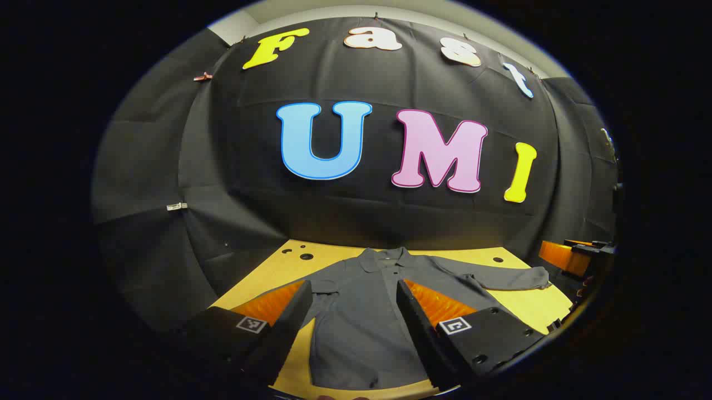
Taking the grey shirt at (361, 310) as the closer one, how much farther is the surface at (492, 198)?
around 195 millimetres
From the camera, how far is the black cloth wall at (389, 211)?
around 647 millimetres
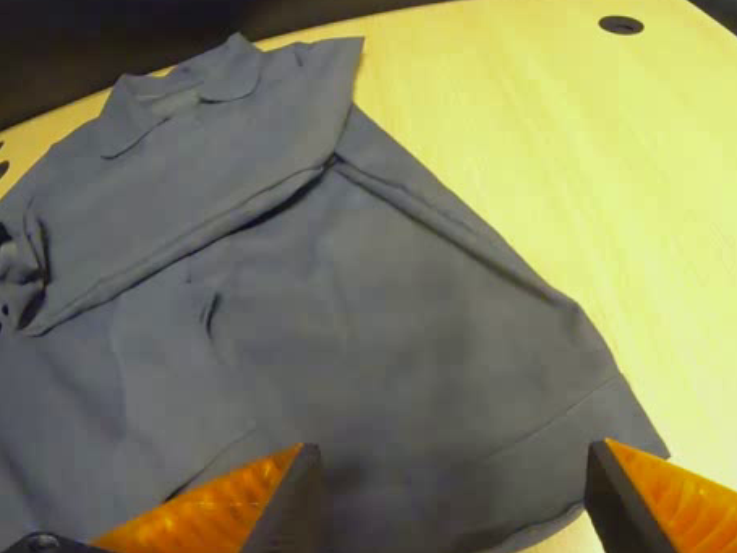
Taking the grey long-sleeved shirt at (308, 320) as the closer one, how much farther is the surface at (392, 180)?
around 55 millimetres
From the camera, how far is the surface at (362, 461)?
around 272 millimetres
